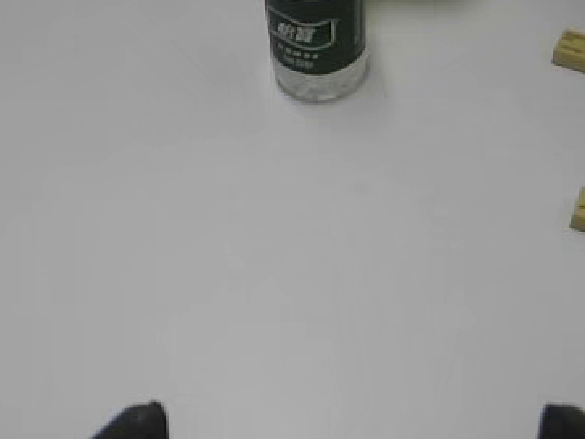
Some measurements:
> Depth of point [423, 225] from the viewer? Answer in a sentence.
That's 42.0 centimeters.
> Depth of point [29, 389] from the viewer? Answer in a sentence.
That's 37.9 centimeters.
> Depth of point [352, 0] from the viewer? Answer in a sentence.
That's 43.9 centimeters.
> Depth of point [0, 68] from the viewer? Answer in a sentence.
That's 52.6 centimeters.
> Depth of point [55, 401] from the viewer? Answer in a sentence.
That's 37.5 centimeters.
